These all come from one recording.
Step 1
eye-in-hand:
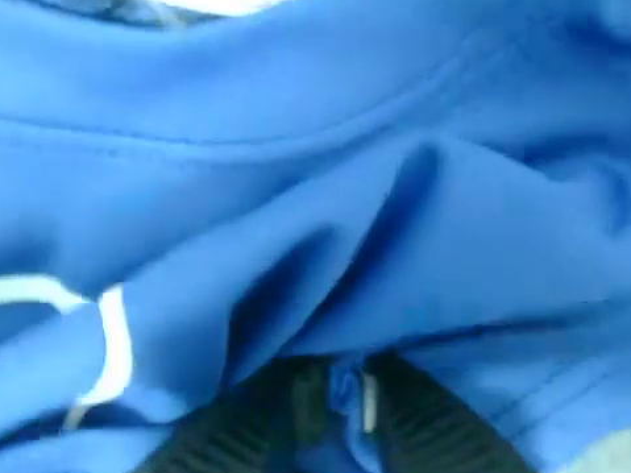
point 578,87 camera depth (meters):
0.101
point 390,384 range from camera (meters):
0.110
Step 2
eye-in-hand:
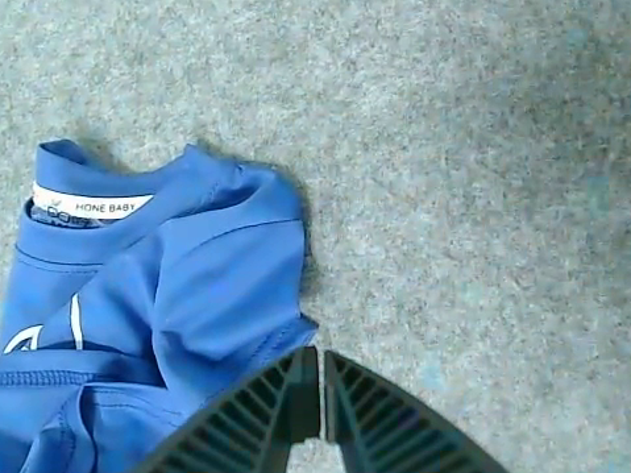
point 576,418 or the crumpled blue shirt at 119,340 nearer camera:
point 576,418
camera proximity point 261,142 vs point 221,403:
point 221,403
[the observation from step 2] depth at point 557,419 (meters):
0.246
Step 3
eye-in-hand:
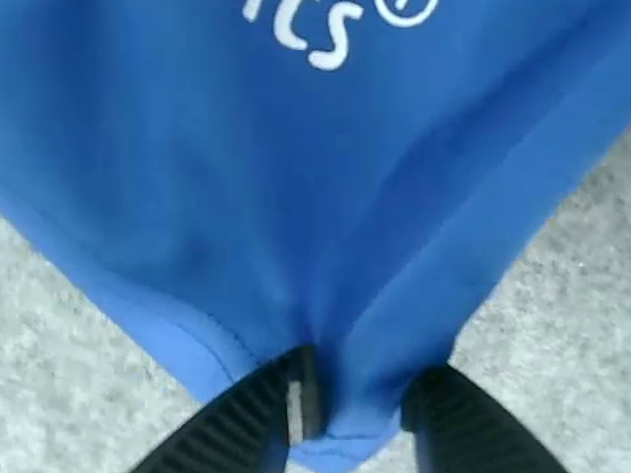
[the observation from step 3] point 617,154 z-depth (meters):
0.136
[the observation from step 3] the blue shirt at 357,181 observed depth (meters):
0.131
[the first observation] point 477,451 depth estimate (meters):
0.093
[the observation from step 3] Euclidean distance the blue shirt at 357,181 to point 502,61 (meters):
0.039
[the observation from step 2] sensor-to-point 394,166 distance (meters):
0.271
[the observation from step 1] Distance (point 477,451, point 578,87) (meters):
0.063
